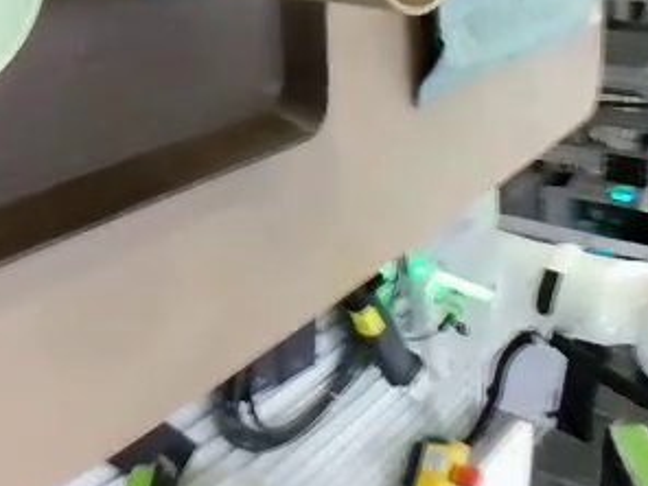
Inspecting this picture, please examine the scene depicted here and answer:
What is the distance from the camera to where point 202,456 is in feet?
2.500

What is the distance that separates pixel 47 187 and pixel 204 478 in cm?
45.8

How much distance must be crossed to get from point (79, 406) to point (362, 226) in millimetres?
303

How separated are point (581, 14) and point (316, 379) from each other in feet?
1.698

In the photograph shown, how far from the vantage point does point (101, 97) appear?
1.331 ft

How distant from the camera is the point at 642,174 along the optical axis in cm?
271.4

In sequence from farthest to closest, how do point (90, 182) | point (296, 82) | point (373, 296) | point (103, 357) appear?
point (373, 296) > point (296, 82) > point (103, 357) > point (90, 182)

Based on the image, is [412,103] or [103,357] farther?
[412,103]

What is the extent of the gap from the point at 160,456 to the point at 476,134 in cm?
44.1

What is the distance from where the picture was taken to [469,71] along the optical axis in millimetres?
686

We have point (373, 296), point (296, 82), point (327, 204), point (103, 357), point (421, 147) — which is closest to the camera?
point (103, 357)

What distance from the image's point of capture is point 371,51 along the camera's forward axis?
0.608m

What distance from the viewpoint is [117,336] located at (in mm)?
462

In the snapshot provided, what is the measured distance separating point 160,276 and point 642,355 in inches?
23.69

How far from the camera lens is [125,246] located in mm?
452

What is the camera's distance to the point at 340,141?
1.991 feet

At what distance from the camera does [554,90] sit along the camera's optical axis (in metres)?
0.931

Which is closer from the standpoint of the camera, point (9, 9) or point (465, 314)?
point (9, 9)

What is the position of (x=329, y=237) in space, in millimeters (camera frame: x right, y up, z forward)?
(4, 4, 635)

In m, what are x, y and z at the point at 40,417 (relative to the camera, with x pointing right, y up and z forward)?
(-0.159, -0.100, 0.423)

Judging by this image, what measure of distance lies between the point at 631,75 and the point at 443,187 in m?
1.821

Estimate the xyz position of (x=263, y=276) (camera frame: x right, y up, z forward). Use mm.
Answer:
(-43, -25, 572)

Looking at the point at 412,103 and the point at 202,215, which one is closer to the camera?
the point at 202,215
